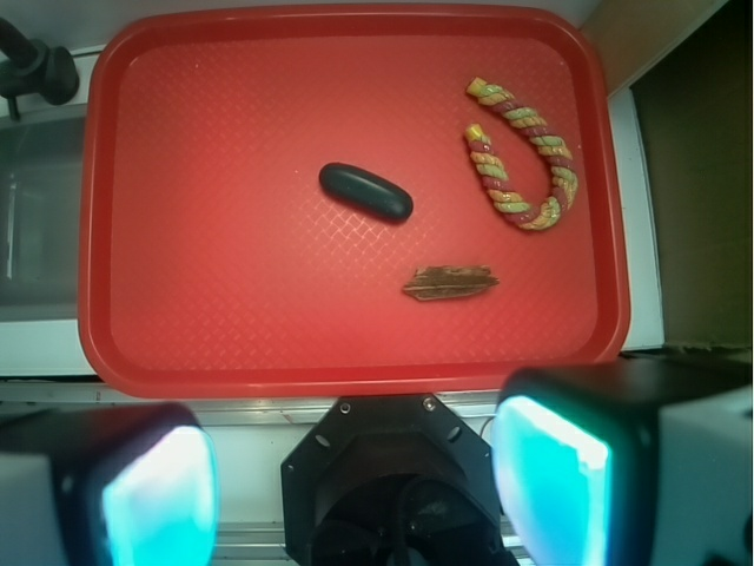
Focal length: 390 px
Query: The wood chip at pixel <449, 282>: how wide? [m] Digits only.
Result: 0.023
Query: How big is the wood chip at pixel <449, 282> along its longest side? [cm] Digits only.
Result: 7.0
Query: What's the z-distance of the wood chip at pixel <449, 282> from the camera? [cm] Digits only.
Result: 28.9
